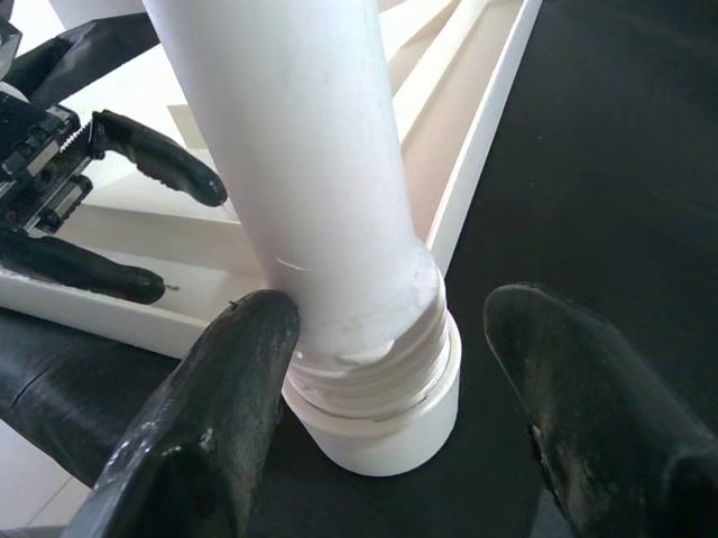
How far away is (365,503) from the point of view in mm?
136

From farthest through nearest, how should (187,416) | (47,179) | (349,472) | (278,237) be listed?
1. (47,179)
2. (349,472)
3. (278,237)
4. (187,416)

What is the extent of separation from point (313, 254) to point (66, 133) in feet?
0.56

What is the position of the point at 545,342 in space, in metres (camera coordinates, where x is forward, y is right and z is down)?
(0.078, 0.033, 0.014)

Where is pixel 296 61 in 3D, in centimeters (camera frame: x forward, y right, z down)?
(7.0, -0.9, -3.1)

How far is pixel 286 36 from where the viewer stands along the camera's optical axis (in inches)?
2.68

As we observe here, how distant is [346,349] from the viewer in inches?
4.09

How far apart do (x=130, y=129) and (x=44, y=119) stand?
0.141ft

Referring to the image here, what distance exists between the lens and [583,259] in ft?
0.63

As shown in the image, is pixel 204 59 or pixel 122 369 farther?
pixel 122 369

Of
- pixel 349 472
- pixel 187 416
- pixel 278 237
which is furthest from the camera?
pixel 349 472

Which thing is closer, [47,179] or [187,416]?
[187,416]

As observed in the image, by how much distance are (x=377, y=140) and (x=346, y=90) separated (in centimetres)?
1.1

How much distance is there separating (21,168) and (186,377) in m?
0.18

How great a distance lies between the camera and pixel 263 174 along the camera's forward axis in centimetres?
8.1

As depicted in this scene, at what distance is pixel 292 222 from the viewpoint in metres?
0.09

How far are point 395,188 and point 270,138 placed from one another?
0.03 m

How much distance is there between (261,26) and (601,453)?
7.8 centimetres

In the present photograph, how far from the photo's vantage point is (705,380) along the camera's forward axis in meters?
0.14

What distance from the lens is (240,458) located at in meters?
0.07

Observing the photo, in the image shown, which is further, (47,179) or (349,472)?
(47,179)

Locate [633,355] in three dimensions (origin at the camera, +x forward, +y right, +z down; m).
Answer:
(0.066, 0.040, 0.014)

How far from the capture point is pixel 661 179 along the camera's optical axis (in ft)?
0.71
